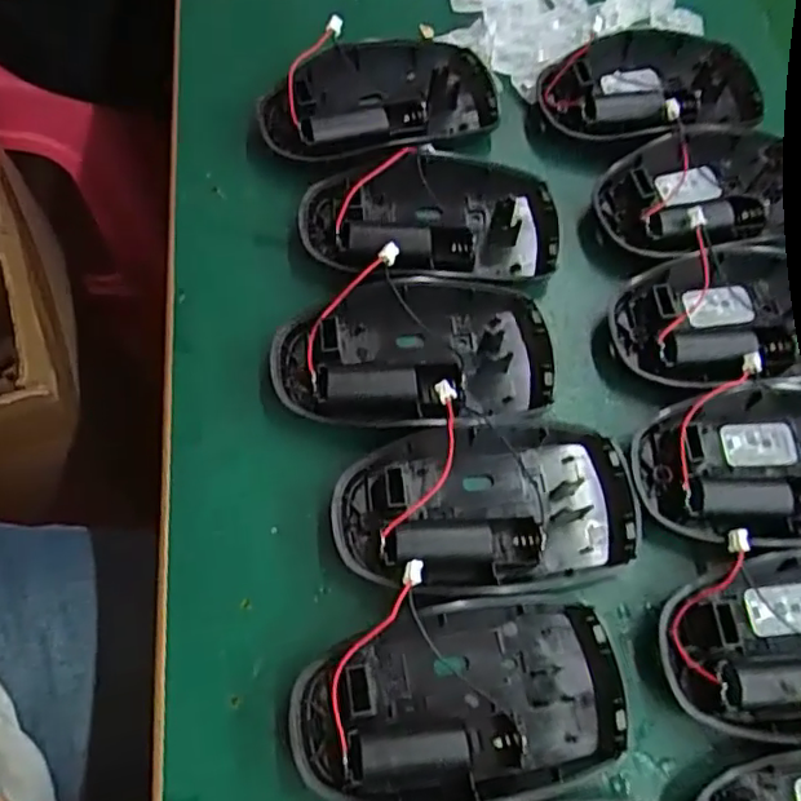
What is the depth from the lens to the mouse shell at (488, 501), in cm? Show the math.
Edge pixels: (330, 521), (639, 505)
True size parallel to the image plane ≈ 10.8 cm
Size in pixels = √((639 - 330)² + (521 - 505)²) = 309 px
Focal length ≈ 720 px
Distance from the camera = focal length × true size / size in pixels = 720 × 10.8 / 309 = 25.2 cm
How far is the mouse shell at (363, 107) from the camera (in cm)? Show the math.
Edge pixels: (256, 113), (493, 78)
True size parallel to the image plane ≈ 10.6 cm
Size in pixels = √((493 - 256)² + (113 - 78)²) = 240 px
Distance from the camera = focal length × true size / size in pixels = 720 × 10.6 / 240 = 31.8 cm
